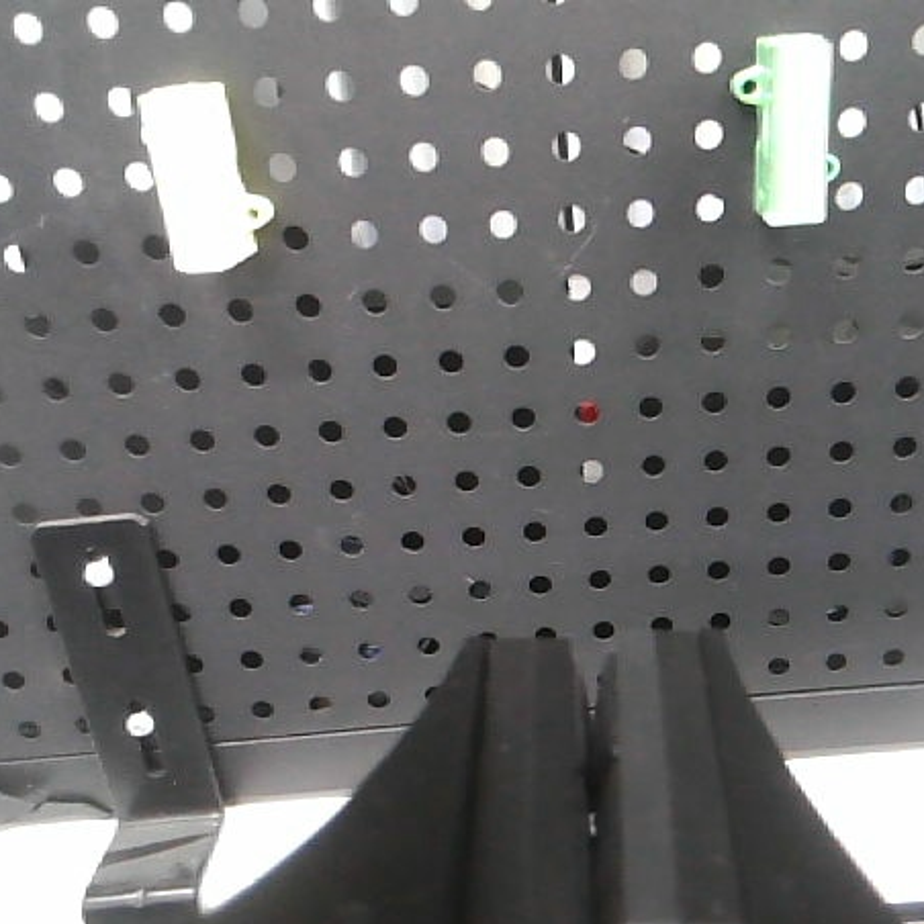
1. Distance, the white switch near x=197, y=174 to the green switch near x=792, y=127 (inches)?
4.9in
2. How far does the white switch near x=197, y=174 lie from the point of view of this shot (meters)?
0.213m
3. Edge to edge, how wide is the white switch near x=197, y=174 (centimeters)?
1.8cm
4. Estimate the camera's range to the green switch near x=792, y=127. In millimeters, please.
213mm
